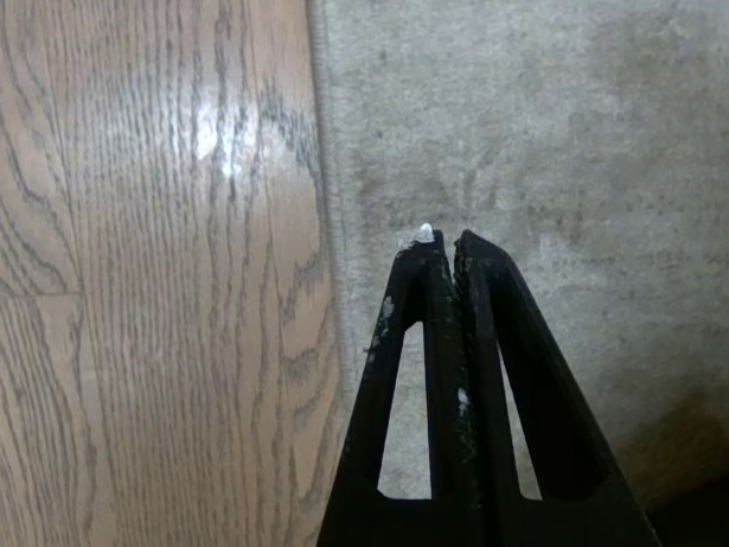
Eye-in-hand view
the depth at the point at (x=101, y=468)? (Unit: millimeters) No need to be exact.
Around 528 mm
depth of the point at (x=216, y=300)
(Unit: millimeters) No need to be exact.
Around 499 mm
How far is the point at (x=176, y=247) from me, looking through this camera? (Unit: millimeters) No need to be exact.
Around 492 mm
